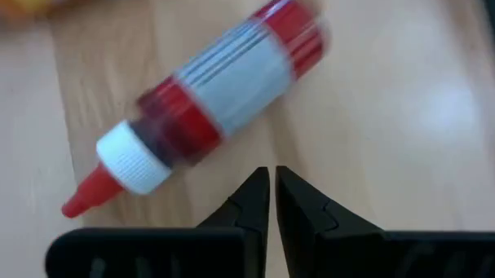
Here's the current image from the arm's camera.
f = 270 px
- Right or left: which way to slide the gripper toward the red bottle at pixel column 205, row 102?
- Left
